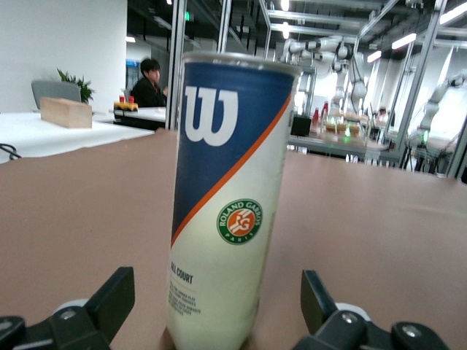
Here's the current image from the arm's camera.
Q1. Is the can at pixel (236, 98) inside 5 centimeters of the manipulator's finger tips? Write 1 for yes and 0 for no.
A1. 0

